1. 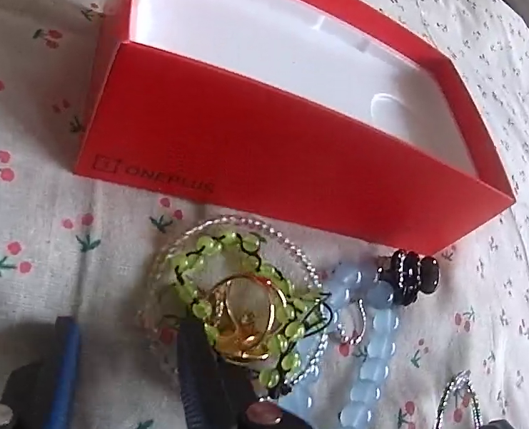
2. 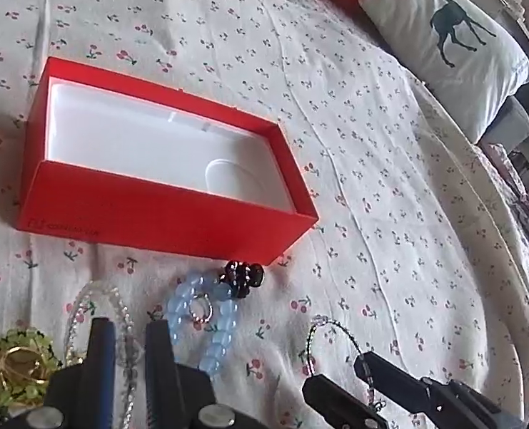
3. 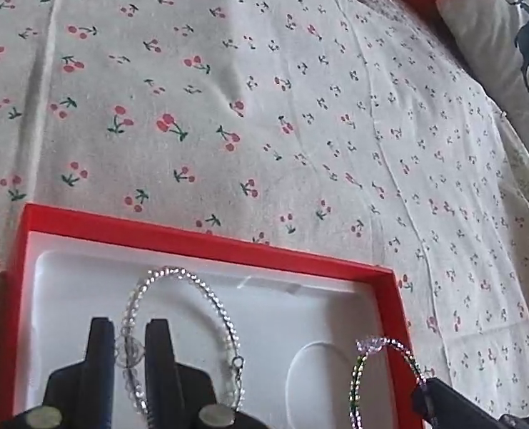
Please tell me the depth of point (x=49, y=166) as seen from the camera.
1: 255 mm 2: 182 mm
2
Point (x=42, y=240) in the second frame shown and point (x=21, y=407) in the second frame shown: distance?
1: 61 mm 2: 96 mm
2
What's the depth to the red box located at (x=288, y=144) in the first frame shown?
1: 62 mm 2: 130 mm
2
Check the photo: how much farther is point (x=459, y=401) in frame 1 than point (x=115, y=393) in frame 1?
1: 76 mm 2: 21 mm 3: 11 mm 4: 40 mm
1
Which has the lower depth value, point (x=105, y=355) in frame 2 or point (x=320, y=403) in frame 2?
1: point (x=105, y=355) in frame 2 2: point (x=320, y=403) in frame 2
1
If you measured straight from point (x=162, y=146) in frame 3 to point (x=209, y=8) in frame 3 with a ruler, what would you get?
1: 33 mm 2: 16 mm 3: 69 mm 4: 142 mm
4
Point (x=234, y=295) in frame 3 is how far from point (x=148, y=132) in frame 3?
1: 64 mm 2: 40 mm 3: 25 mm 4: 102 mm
4
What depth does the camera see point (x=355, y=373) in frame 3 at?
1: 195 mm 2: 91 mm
1
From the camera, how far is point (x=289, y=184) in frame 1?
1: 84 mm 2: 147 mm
2
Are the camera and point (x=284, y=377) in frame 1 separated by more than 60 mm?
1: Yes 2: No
1
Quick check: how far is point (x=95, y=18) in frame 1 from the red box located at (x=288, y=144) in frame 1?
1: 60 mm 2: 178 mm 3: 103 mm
3
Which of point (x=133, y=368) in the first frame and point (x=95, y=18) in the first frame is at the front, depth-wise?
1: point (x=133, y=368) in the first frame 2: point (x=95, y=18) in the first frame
1
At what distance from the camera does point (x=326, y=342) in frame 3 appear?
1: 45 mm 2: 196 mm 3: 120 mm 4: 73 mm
2
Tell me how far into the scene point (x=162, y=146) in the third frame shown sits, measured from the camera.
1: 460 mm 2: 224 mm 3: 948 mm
2
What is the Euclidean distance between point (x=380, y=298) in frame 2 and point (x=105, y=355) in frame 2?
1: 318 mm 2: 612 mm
1
